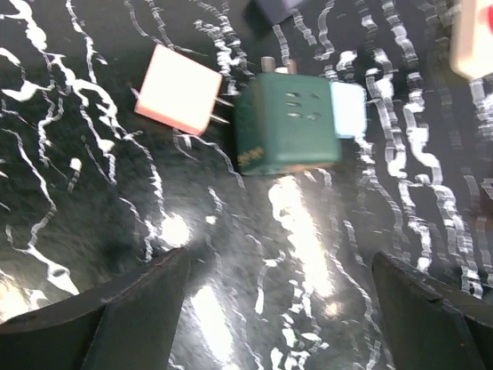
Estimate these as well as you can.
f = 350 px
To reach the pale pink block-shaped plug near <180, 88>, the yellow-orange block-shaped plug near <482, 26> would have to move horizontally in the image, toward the left.
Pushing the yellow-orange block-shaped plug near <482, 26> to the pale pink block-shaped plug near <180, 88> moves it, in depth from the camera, closer
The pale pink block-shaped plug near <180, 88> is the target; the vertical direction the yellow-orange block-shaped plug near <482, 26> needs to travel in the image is down.
